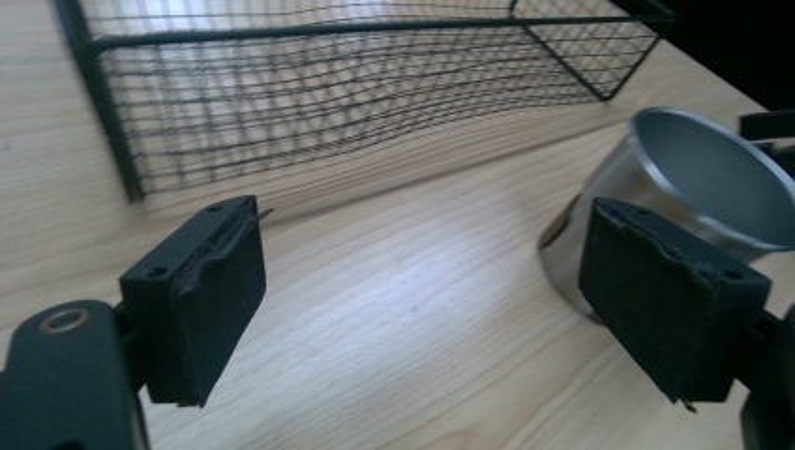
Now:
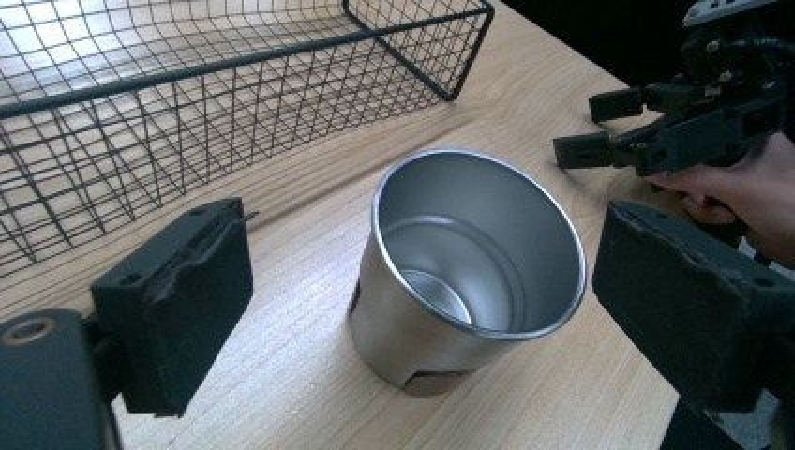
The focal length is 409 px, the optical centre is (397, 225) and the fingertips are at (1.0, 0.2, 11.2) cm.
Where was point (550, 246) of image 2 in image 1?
[755, 202]
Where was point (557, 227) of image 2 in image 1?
[768, 185]
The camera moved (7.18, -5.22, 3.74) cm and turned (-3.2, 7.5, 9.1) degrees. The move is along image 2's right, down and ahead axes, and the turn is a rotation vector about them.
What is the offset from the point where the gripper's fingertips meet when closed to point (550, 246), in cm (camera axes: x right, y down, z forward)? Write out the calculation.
Match in image 1: (755, 202)
Lens distortion: small
With the camera's turn undone = (755, 202) rotated by (3.2, -7.5, -9.1) degrees = (663, 135)
Parallax in x = 663 − 550 = 113 px
Pixels from centre = 663 − 397 = 266 px
Depth = (focal length × move right − pixels from centre × move ahead) / parallax = (409 × 7.18 − 266 × 3.74) / 113 = (2936.62 − 994.84) / 113 = 1941.78 / 113 = 17.2 cm
Right of the camera = (x − centre x) × depth / focal length = (550 − 397) × 17.2 / 409 = 6.4 cm
Down from the camera = (y − centre y) × depth / focal length = (246 − 225) × 17.2 / 409 = 0.9 cm
From the fingertips = (right, down, depth) − fingertips = (6.4, 0.9, 17.2) − (1.0, 0.2, 11.2) = (5.4, 0.7, 6.0) cm
Would the fingertips close on that exact spot? no
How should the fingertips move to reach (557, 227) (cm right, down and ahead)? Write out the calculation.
Match in image 1: (768, 185)
Lens distortion: small
With the camera's turn undone = (768, 185) rotated by (3.2, -7.5, -9.1) degrees = (672, 118)
Parallax in x = 672 − 557 = 115 px
Pixels from centre = 672 − 397 = 275 px
Depth = (focal length × move right − pixels from centre × move ahead) / parallax = (409 × 7.18 − 275 × 3.74) / 115 = (2936.62 − 1028.5) / 115 = 1908.12 / 115 = 16.6 cm
Right of the camera = (x − centre x) × depth / focal length = (557 − 397) × 16.6 / 409 = 6.5 cm
Down from the camera = (y − centre y) × depth / focal length = (227 − 225) × 16.6 / 409 = 0.1 cm
From the fingertips = (right, down, depth) − fingertips = (6.5, 0.1, 16.6) − (1.0, 0.2, 11.2) = (5.5, -0.1, 5.4) cm
Would the fingertips close on that exact spot? no
